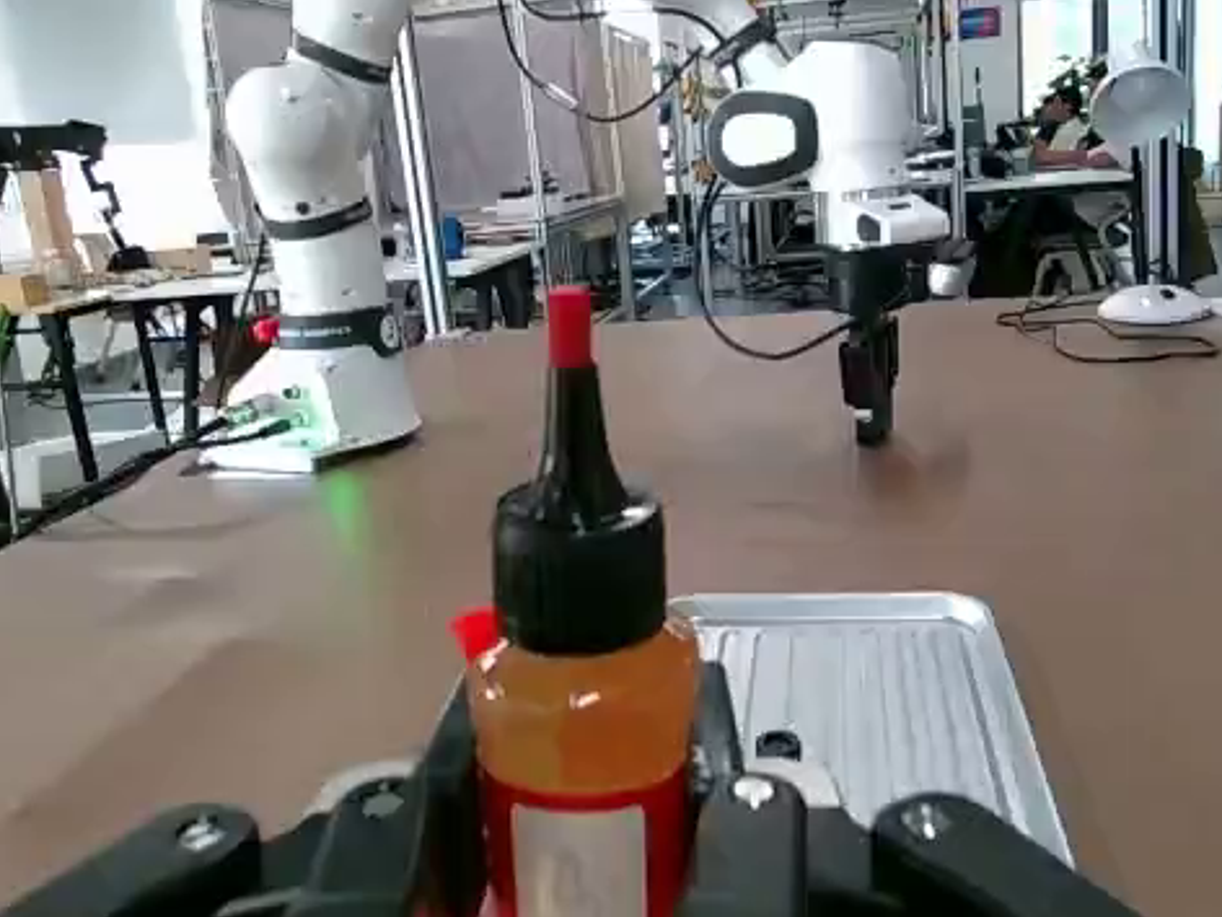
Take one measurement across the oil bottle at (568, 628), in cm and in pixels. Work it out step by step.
Real span ≈ 2.3 cm
Edge pixels: (500, 628), (689, 628)
Span in the image = 689 - 500 = 189 px
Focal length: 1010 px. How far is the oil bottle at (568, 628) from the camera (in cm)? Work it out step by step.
Distance from the camera = focal length × real span / span in the image = 1010 × 2.3 / 189 = 12.3 cm
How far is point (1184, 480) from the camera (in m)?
0.768
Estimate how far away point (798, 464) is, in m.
0.891
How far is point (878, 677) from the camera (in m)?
0.530
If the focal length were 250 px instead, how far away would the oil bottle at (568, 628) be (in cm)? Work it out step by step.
Distance from the camera = focal length × real span / span in the image = 250 × 2.3 / 189 = 3.0 cm
